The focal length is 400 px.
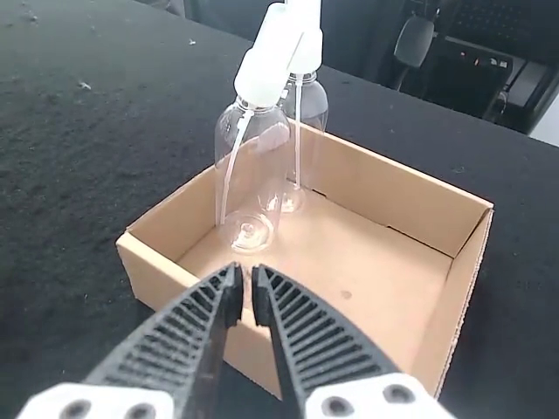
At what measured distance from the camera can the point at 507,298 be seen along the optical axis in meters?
0.252

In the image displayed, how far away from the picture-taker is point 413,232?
0.274 meters

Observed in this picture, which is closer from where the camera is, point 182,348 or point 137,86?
point 182,348

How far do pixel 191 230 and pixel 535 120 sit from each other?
176.0cm

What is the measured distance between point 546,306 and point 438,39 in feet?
4.562

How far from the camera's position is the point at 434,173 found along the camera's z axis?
1.108ft

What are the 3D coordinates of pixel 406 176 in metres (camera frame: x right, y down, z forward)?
(0.084, -0.018, 0.251)

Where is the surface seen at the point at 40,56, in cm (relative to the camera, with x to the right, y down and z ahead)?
(-24.6, -15.7, 41.9)

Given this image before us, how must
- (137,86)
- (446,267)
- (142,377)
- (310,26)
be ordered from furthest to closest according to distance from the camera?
(137,86) → (446,267) → (310,26) → (142,377)

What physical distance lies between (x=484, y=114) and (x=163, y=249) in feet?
5.365

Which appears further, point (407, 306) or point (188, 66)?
point (188, 66)

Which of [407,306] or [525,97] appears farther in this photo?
[525,97]

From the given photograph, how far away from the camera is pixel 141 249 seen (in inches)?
7.68

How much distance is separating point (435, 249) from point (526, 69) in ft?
5.496

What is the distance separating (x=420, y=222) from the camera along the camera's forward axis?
0.871ft

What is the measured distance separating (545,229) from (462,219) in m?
0.104

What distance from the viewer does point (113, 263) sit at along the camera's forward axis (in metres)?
0.245

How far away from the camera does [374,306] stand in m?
0.237

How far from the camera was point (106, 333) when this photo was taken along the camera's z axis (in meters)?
0.214

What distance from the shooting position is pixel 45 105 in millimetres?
351

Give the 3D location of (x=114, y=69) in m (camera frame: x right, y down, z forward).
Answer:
(-0.165, -0.141, 0.413)

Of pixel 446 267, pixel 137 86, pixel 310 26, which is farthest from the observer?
pixel 137 86

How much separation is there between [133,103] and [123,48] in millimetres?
123
